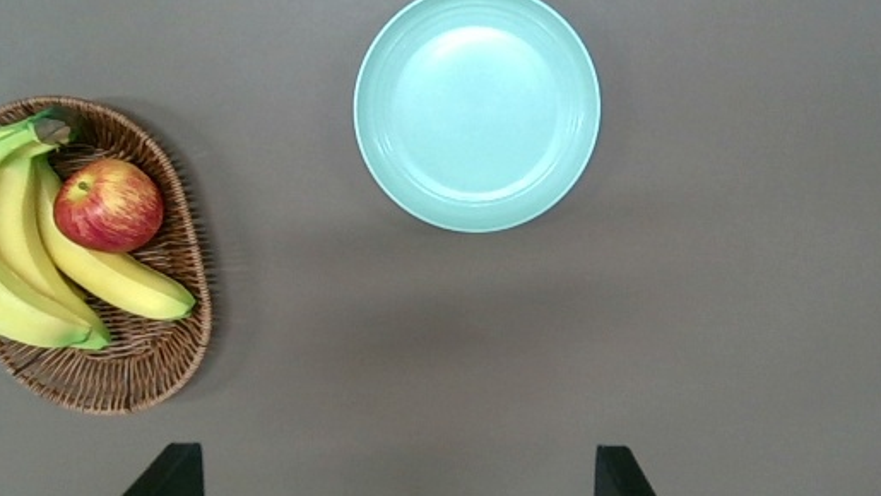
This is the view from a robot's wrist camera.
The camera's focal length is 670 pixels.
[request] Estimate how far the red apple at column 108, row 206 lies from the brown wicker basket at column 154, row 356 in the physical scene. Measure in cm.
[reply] The actual distance between the brown wicker basket at column 154, row 356 and the red apple at column 108, row 206 is close to 16.1 cm.
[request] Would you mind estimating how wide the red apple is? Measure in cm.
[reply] The span of the red apple from edge to edge is 7.7 cm.
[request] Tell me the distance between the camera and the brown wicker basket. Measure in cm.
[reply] Measured from the camera, the brown wicker basket is 59.3 cm away.
